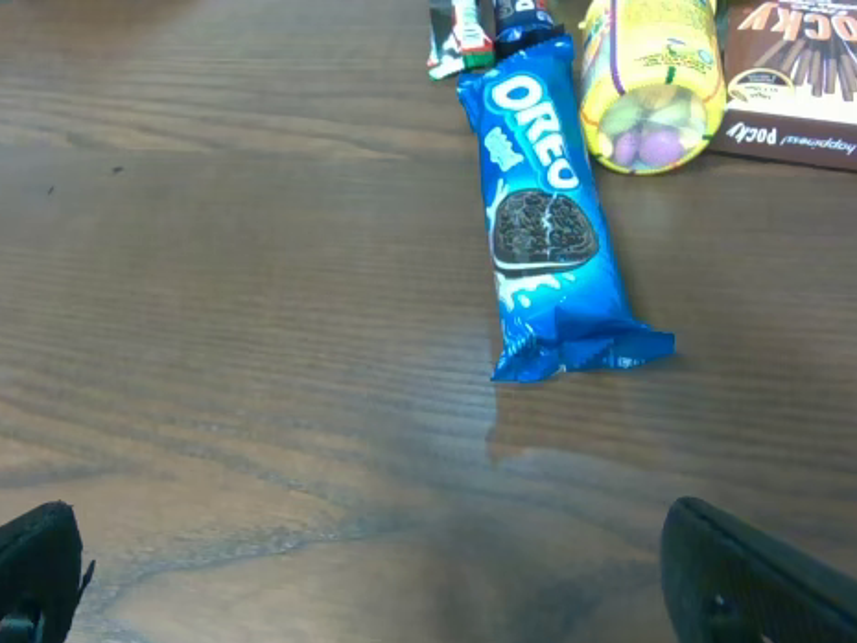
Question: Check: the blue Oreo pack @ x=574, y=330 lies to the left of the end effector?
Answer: No

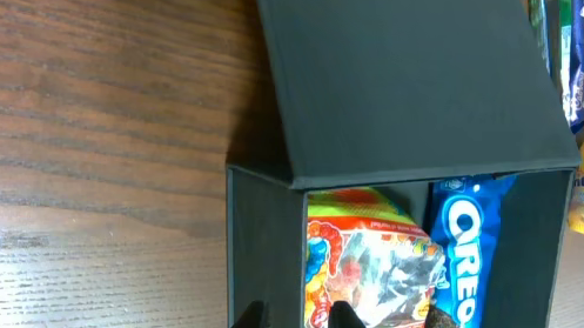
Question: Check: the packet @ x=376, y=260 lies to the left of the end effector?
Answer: No

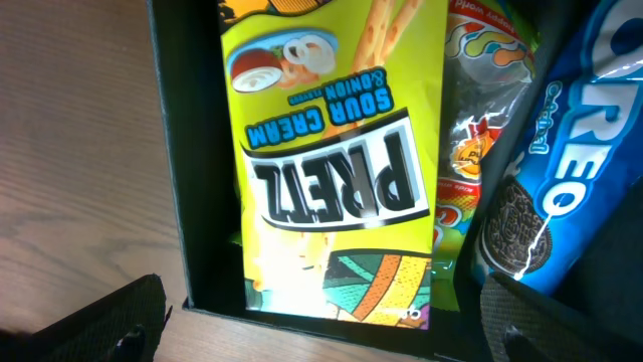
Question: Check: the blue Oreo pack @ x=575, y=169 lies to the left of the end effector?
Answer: No

